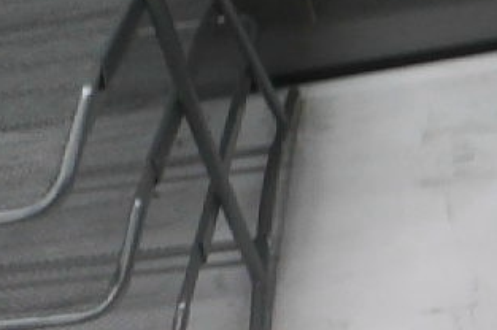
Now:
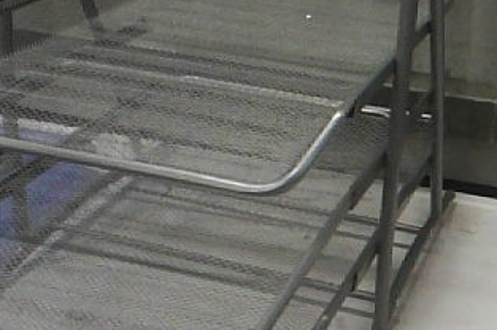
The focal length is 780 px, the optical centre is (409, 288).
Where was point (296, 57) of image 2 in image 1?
[46, 8]
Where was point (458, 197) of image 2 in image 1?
[303, 91]
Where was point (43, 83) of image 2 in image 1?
out of view
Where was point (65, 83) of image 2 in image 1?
out of view
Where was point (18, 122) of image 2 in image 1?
out of view
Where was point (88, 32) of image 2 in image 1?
out of view
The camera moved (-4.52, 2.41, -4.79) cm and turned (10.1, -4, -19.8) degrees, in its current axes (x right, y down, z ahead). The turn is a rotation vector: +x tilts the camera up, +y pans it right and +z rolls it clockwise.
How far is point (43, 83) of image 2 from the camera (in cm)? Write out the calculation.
In image 1: out of view, so can't triangulate
Depth by eye ≈ 48.1 cm
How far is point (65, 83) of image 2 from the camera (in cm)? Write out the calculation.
In image 1: out of view, so can't triangulate
Depth by eye ≈ 48.3 cm
